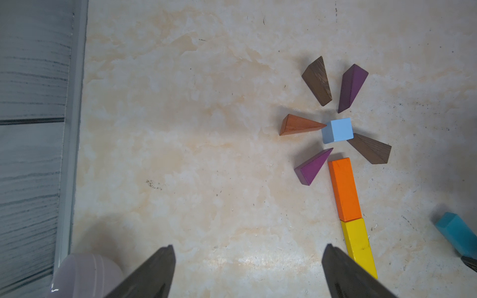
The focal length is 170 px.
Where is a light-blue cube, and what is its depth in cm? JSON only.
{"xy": [337, 131], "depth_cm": 24.1}
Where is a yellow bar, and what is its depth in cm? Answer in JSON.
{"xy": [355, 233], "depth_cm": 25.3}
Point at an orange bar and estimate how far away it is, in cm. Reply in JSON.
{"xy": [340, 167], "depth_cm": 25.6}
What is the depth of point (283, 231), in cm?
26.1
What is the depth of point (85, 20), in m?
0.27
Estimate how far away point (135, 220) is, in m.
0.25
